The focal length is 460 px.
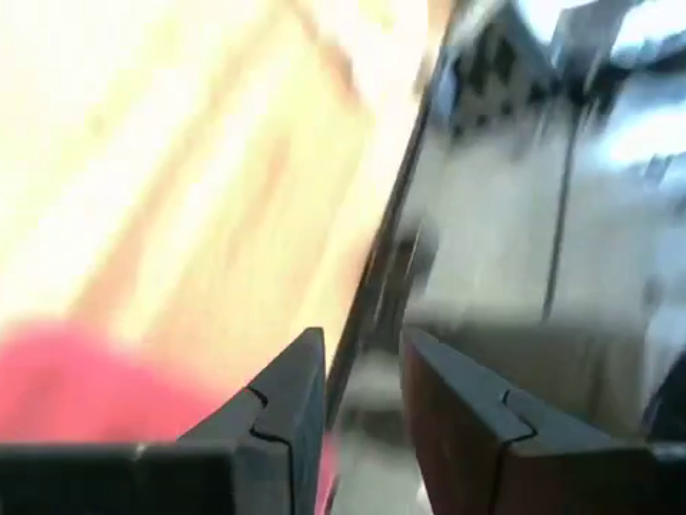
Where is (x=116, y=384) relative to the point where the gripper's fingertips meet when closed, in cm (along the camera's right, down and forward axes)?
(-13.5, 5.3, 14.8)

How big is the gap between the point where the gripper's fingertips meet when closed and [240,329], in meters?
0.22

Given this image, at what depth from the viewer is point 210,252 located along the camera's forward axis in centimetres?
30.9

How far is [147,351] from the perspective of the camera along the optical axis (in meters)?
0.27

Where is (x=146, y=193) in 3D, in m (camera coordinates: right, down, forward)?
(-0.125, -0.040, 0.287)

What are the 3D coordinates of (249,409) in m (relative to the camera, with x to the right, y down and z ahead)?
(-0.014, 0.022, 0.066)

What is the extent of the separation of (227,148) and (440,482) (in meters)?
0.29

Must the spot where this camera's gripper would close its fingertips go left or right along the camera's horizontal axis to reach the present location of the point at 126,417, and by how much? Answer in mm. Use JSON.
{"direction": "left", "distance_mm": 129}

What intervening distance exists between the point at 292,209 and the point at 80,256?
0.508ft

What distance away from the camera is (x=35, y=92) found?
25.3 cm

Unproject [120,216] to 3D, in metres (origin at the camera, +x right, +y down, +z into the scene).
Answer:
(-0.136, -0.025, 0.274)

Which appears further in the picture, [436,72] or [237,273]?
[436,72]

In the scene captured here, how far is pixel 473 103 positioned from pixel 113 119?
2.047 ft

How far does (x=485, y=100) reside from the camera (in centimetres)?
75.5

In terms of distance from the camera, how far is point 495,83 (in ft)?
2.39

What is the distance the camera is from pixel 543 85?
705mm

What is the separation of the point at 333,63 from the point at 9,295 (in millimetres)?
311

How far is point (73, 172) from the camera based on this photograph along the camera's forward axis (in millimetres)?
260

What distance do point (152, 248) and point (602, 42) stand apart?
738 millimetres

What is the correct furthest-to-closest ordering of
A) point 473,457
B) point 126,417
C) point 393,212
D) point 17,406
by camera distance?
point 393,212 > point 126,417 > point 17,406 > point 473,457

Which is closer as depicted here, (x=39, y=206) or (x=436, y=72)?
(x=39, y=206)

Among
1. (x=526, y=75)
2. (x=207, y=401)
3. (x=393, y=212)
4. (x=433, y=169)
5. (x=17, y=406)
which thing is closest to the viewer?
(x=17, y=406)

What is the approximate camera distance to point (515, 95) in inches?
28.68

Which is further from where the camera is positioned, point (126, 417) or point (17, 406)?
point (126, 417)

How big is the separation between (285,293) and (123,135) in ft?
0.50

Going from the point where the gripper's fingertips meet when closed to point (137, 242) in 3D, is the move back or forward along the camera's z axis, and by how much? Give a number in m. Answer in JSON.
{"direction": "forward", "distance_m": 0.169}

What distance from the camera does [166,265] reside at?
288 mm
